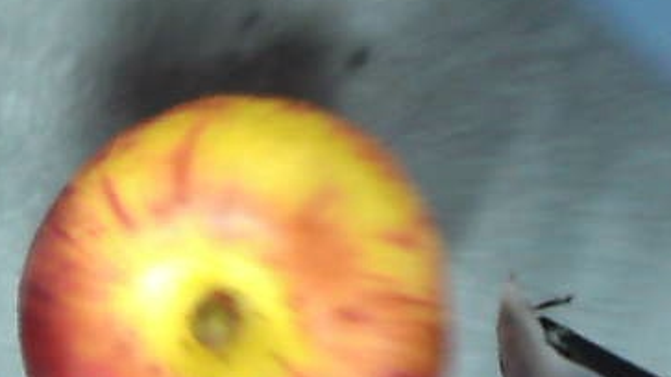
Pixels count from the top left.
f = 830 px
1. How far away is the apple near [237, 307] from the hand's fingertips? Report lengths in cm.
Approx. 1.1 centimetres
